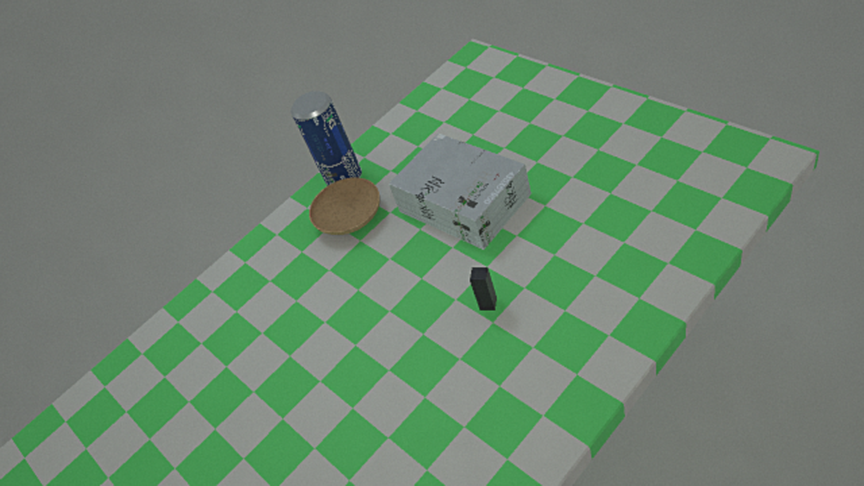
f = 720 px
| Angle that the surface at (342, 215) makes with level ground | 0 deg |
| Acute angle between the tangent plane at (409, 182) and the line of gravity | 89 deg |
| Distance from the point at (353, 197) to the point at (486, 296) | 10.8 in |
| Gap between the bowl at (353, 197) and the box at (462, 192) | 0.8 in |
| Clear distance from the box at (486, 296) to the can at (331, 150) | 10.8 in |
